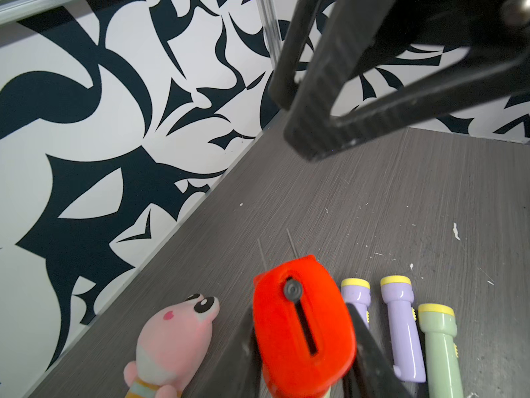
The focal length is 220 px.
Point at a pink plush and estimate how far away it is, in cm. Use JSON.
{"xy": [174, 339], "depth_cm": 30.4}
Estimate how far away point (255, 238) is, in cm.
48.6
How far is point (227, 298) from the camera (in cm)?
41.5
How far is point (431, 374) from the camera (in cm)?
28.1
